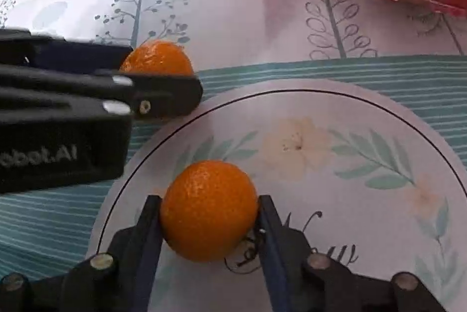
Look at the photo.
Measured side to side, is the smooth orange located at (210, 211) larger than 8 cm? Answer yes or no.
no

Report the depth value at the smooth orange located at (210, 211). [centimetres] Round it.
Roughly 10 cm.

